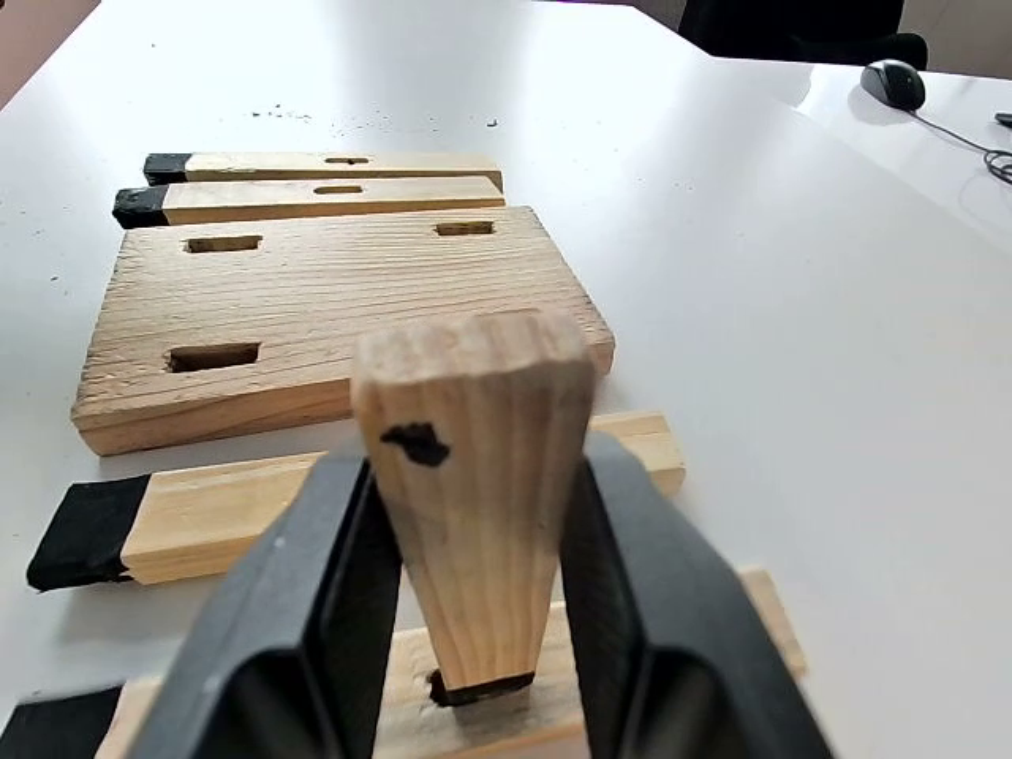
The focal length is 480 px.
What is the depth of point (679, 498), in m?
0.207
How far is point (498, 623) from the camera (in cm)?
9.8
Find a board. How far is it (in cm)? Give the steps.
Location: (223, 340)
Opposite edges: (90, 346), (573, 276)
Size in pixels = sqrt((573 - 90)^2 + (346 - 276)^2) = 488 px
Physical size: about 22.6 cm
Depth = focal length * physical size / size in pixels = 480 * 22.6 / 488 = 22.2 cm
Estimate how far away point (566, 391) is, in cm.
6.4
